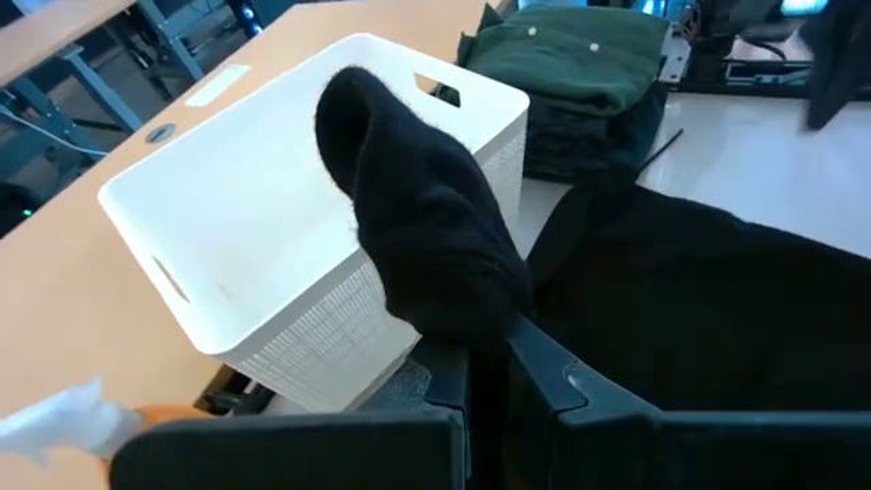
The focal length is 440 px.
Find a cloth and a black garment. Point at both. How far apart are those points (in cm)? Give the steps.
Cloth: at (573, 53), depth ≈ 49.8 cm
Black garment: at (705, 305), depth ≈ 45.7 cm
Offset across the image ≈ 30.8 cm
Depth offset = 49.8 - 45.7 = 4.1 cm
Distance = √(offset across the image² + depth offset²) = √(30.8² + 4.1²) = 31.1 cm
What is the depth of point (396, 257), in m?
0.094
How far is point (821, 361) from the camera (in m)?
0.398
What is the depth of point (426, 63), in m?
0.438
